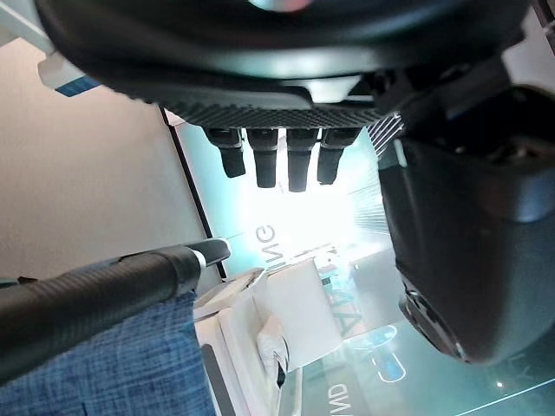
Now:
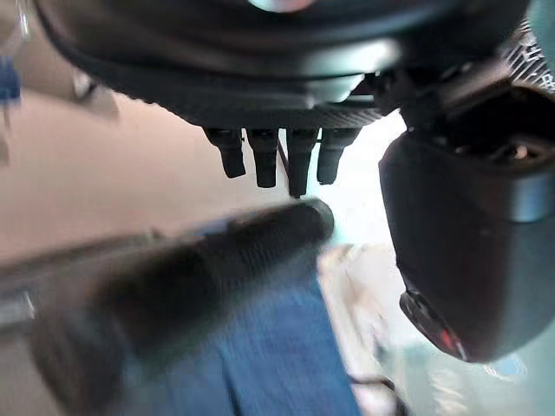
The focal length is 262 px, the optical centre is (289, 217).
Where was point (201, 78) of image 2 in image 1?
on the gripper
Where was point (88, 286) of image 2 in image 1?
out of view
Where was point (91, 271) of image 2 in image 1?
out of view
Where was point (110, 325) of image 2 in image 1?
out of view
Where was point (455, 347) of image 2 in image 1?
on the gripper
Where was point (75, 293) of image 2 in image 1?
out of view
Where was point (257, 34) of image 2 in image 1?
on the gripper
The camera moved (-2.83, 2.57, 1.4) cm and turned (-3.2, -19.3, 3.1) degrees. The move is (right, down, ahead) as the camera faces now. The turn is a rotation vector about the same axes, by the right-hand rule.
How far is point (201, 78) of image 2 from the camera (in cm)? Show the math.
In image 1: it moves with the camera, so can't triangulate
Depth ≈ 5.3 cm
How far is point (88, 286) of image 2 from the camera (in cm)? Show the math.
In image 1: out of view, so can't triangulate
Depth ≈ 8.4 cm
